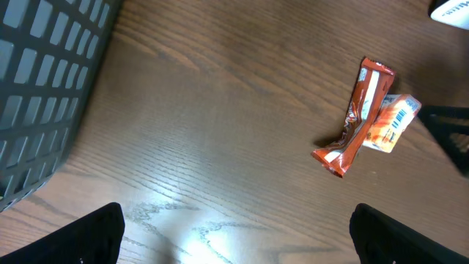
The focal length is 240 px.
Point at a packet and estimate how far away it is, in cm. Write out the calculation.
Location: (401, 106)
Endpoints: (380, 150), (406, 95)
Size in the image = sqrt((406 - 380)^2 + (150 - 95)^2) = 61 px
Real size ≈ 7.6 cm
Distance from the camera = focal length * real size / size in the image = 240 * 7.6 / 61 = 29.9 cm
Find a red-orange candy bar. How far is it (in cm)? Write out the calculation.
Location: (335, 156)
Endpoints: (326, 168), (383, 65)
Size in the image = sqrt((383 - 326)^2 + (168 - 65)^2) = 118 px
Real size ≈ 16.8 cm
Distance from the camera = focal length * real size / size in the image = 240 * 16.8 / 118 = 34.2 cm
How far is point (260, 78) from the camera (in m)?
0.331
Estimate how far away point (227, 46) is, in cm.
32.4
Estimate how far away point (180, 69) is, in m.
0.321
